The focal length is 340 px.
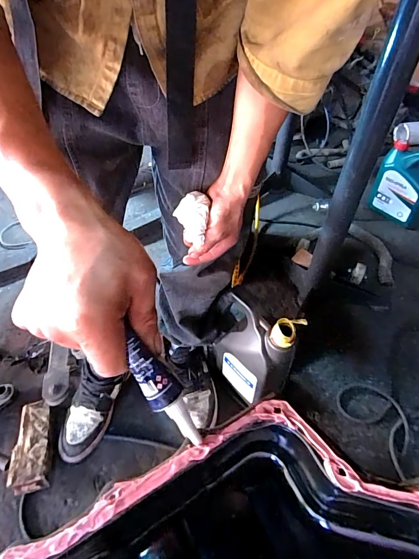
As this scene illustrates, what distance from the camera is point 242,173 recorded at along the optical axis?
0.429 m

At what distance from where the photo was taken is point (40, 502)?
0.791 m

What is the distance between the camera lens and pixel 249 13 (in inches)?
11.27

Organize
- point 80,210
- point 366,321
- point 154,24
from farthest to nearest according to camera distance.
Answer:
point 366,321 → point 154,24 → point 80,210

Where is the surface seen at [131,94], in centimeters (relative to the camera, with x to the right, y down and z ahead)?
(-9.2, -22.2, 37.1)

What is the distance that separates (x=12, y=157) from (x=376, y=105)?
0.601m

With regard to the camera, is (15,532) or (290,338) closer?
(290,338)

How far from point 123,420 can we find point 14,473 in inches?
8.89

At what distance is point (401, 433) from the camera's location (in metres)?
0.885

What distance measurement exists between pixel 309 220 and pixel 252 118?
3.365 ft

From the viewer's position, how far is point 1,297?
1115mm

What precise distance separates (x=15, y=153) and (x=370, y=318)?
1.043m

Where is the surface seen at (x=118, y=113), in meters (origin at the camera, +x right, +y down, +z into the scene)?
(-0.117, -0.216, 0.407)

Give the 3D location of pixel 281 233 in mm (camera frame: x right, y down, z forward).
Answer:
(282, -197, 1315)

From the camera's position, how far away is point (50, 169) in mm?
234

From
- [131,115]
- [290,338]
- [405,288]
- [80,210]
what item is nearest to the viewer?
[80,210]

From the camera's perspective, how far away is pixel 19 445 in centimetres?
80.0

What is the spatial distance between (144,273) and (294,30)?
0.233 m

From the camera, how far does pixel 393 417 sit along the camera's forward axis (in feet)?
2.962

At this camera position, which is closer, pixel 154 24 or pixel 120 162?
pixel 154 24

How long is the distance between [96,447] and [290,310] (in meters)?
0.620

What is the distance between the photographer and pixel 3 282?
1.136 metres

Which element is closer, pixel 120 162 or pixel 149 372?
pixel 149 372
